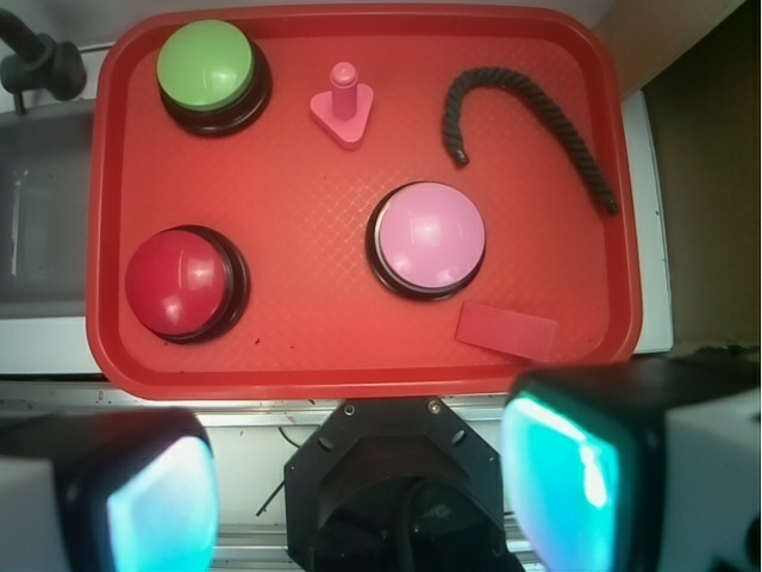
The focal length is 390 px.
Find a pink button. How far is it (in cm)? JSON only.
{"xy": [429, 235], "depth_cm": 26.8}
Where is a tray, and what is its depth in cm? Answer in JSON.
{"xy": [297, 358], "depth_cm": 29.2}
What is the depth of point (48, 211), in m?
0.30
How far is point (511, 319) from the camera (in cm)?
28.4
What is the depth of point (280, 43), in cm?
31.0
